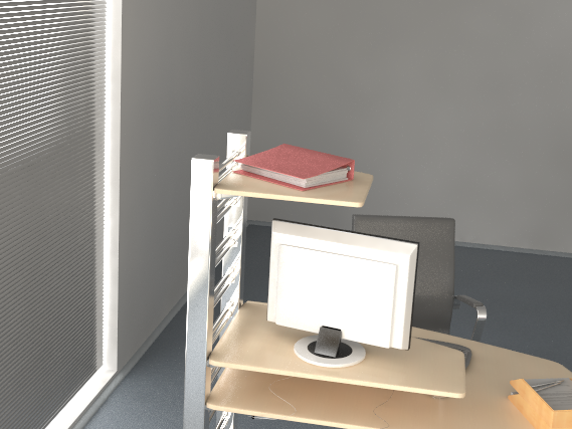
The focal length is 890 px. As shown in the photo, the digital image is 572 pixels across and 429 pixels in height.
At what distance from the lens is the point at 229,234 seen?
3.27 metres

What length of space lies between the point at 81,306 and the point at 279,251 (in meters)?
1.62

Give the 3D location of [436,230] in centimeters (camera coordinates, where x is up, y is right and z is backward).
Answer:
(-7, 71, -421)

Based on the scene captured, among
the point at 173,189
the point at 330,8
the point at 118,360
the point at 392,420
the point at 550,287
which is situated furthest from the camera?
the point at 330,8

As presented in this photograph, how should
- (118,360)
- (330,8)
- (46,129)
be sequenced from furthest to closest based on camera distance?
1. (330,8)
2. (118,360)
3. (46,129)

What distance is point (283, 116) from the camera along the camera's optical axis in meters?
7.38

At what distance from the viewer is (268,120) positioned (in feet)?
24.3

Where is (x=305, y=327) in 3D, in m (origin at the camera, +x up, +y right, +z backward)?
(-0.39, 0.07, -3.10)

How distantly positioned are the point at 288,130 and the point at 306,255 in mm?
4457

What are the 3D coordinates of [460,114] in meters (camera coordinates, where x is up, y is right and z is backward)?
(0.81, 1.40, -7.12)

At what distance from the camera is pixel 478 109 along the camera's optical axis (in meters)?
7.09

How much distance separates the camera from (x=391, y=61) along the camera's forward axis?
7.11m

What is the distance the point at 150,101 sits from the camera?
4.79 m

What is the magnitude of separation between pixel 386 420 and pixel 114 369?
215 centimetres

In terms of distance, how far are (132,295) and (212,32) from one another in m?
2.00

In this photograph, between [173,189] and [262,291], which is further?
[262,291]

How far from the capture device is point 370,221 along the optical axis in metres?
4.18

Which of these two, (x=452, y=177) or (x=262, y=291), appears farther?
(x=452, y=177)

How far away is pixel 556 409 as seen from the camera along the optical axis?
9.69 ft

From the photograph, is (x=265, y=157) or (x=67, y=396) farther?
(x=67, y=396)

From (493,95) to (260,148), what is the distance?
6.38 ft

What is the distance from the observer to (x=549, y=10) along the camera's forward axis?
6.80 meters

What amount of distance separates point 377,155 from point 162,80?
9.15 feet
